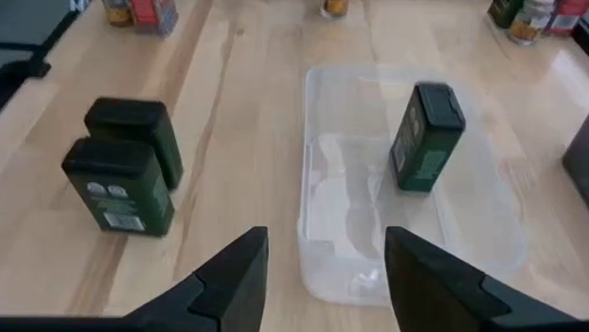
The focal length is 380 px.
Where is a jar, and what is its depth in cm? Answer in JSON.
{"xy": [532, 19], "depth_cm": 50.1}
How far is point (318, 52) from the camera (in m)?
0.496
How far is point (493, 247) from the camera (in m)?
0.314
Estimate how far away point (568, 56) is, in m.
0.511
